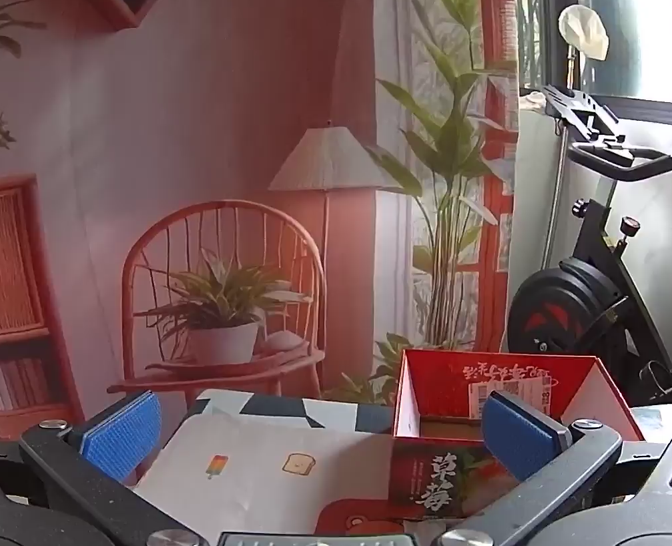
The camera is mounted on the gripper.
The estimated depth of the spot at (146,320) from the camera is 36 inches.
The camera sees the spot at (261,168) at a depth of 36 inches.
distance from the spot at (386,199) to the spot at (635,112) is roughly 42 inches
As far as I can tell, the spot at (514,4) is 40 inches from the camera.
Comparing the spot at (635,112) with the spot at (228,93), the nearer to the camera is the spot at (228,93).
